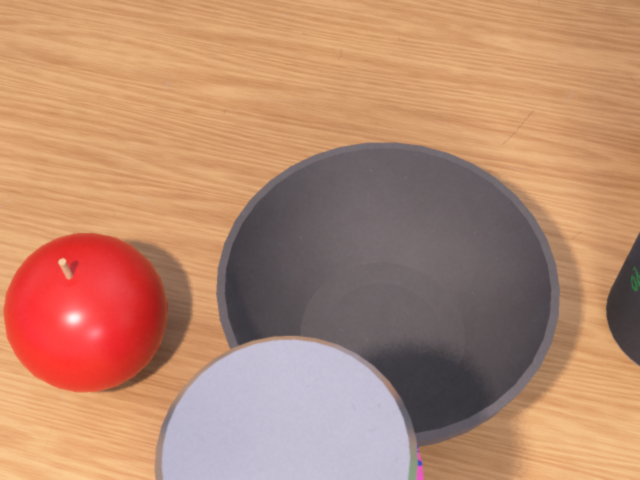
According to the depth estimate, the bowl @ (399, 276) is 38.8cm from the camera.
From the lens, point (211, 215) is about 41.1cm away.
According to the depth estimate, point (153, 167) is 42.5cm from the camera.
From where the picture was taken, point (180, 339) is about 38.0cm away.
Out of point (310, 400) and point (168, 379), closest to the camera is point (310, 400).
